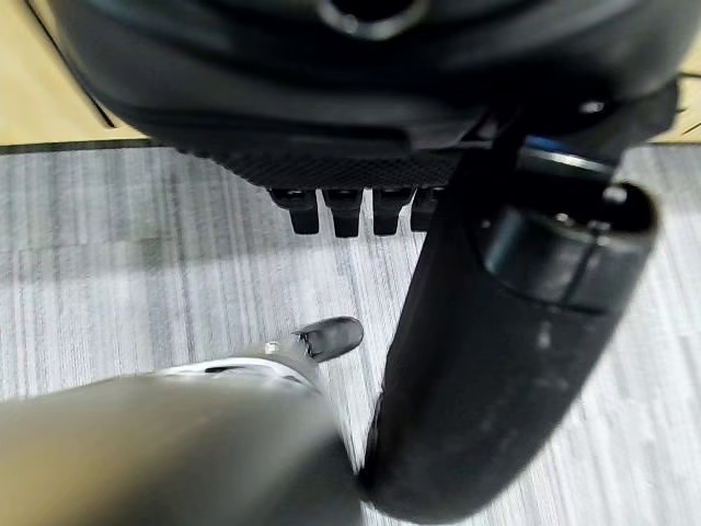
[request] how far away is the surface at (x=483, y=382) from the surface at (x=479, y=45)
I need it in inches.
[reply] approx. 2 inches
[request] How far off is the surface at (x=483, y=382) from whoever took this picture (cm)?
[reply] approx. 6 centimetres
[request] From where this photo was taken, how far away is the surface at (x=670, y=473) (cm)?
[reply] approx. 70 centimetres
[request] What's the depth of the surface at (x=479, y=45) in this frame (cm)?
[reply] approx. 4 centimetres
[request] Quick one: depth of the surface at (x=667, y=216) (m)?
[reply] approx. 0.84 metres
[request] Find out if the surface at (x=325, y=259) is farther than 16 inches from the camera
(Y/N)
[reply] Y
